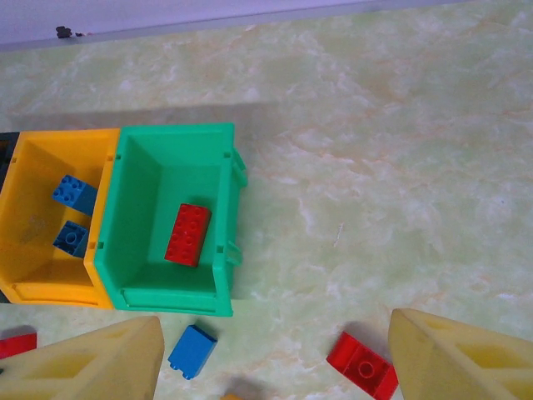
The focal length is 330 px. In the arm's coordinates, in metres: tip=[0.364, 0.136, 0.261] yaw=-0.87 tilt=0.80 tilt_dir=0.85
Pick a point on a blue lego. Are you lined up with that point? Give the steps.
Blue lego: pixel (193, 349)
Spot straight below the gripper: (314, 321)
Error right in the picture ≈ -0.118 m
Error up in the picture ≈ -0.023 m
Picture right, in the arm's axes = (cos(yaw), sin(yaw)) = (cos(-0.87), sin(-0.87)) = (0.645, -0.764)
Picture up, in the arm's axes = (-sin(yaw), cos(yaw)) = (0.764, 0.645)
Move = error right × picture right + error up × picture up = -0.118 × (0.645, -0.764) + (-0.023) × (0.764, 0.645) = (-0.094, 0.075) m
Goal = tip + move = (0.364, 0.136) + (-0.094, 0.075) = (0.270, 0.211) m
Length of the move = √((-0.094)² + 0.075²) = 0.120 m
Lined up (within 0.02 m)? 0.120 ≥ 0.02, so no
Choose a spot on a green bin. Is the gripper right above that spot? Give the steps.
Green bin: pixel (169, 166)
Spot straight below the gripper: (314, 321)
Error right in the picture ≈ -0.162 m
Error up in the picture ≈ 0.181 m
Picture right, in the arm's axes = (cos(yaw), sin(yaw)) = (cos(-0.87), sin(-0.87)) = (0.645, -0.764)
Picture up, in the arm's axes = (-sin(yaw), cos(yaw)) = (0.764, 0.645)
Move = error right × picture right + error up × picture up = -0.162 × (0.645, -0.764) + 0.181 × (0.764, 0.645) = (0.034, 0.241) m
Goal = tip + move = (0.364, 0.136) + (0.034, 0.241) = (0.398, 0.377) m
Length of the move = √(0.034² + 0.241²) = 0.243 m
Lined up (within 0.02 m)? 0.243 ≥ 0.02, so no
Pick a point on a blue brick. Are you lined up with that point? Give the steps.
Blue brick: pixel (72, 237)
Spot straight below the gripper: (314, 321)
Error right in the picture ≈ -0.269 m
Error up in the picture ≈ 0.096 m
Picture right, in the arm's axes = (cos(yaw), sin(yaw)) = (cos(-0.87), sin(-0.87)) = (0.645, -0.764)
Picture up, in the arm's axes = (-sin(yaw), cos(yaw)) = (0.764, 0.645)
Move = error right × picture right + error up × picture up = -0.269 × (0.645, -0.764) + 0.096 × (0.764, 0.645) = (-0.100, 0.267) m
Goal = tip + move = (0.364, 0.136) + (-0.100, 0.267) = (0.264, 0.403) m
Length of the move = √((-0.100)² + 0.267²) = 0.285 m
Lined up (within 0.02 m)? 0.285 ≥ 0.02, so no
